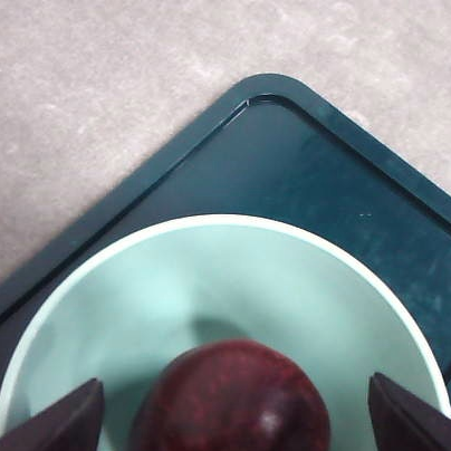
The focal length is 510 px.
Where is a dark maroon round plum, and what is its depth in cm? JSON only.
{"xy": [228, 441], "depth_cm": 13.0}
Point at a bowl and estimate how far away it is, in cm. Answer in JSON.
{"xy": [183, 284], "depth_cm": 18.2}
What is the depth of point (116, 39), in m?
0.252
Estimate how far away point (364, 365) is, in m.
0.172
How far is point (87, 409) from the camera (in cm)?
11.0
